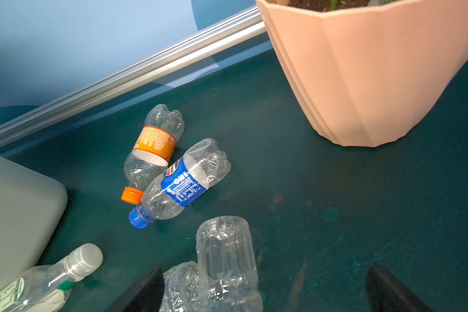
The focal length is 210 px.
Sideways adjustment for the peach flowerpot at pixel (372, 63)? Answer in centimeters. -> Right by 7.8 centimeters.
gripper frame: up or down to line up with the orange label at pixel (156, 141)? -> Down.
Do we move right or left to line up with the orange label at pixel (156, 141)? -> Left.
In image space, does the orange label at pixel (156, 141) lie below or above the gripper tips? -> Above.
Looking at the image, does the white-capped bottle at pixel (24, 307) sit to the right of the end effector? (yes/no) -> No.
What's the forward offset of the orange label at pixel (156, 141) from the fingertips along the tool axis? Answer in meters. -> 0.249 meters.
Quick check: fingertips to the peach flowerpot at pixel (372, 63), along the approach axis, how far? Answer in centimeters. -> 8.9 centimeters.
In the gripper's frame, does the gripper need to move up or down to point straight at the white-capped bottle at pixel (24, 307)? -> Down.
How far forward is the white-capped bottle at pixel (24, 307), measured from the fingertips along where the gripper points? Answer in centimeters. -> 10.6 centimeters.
